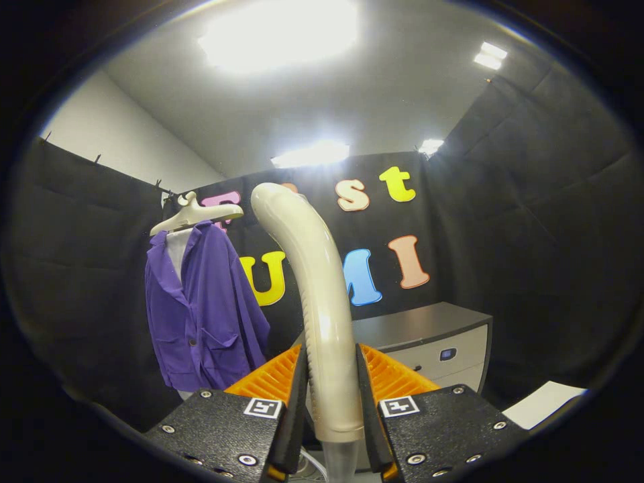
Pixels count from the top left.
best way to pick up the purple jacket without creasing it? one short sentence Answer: Lift it by the hanger it's on rather than pinching the fabric.
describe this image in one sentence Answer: A fisheye view from a gripper with black and orange jaws holding a curved cream tube-like object, with a purple jacket on a hanger, a low cabinet and colorful letters on black curtains behind it.
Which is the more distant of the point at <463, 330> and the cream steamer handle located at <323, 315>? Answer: The point at <463, 330> is the more distant one.
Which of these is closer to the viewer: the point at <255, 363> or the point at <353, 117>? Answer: That would be the point at <255, 363>.
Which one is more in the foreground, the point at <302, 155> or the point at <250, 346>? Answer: The point at <250, 346> is nearer the lens.
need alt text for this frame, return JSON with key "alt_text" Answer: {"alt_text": "Gripper holding a curved cream tube-shaped tool in a black-curtained room, with a purple jacket hanging at left and colorful letters on the back wall"}
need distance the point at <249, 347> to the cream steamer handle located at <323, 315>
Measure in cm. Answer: I'd say 47.6 centimeters.
